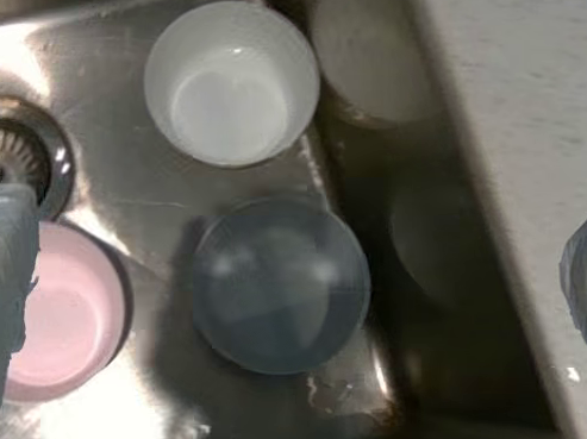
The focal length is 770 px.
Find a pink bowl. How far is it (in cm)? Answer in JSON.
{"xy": [69, 317], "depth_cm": 57.6}
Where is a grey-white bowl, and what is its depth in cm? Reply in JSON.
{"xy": [281, 284], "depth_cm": 58.3}
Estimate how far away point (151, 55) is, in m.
0.579
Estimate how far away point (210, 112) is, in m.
0.596
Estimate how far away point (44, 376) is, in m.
0.564
